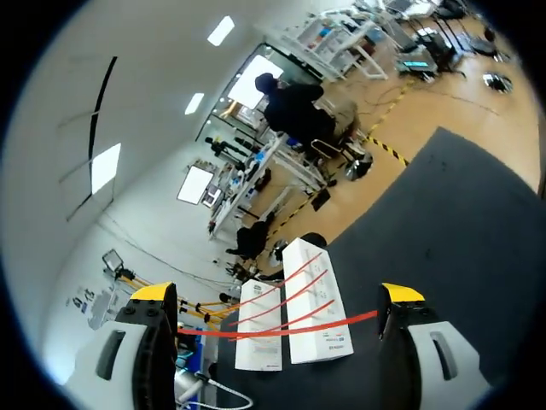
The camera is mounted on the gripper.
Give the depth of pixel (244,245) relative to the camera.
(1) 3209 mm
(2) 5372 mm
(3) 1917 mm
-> 3
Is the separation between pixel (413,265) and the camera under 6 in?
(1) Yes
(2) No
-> 2
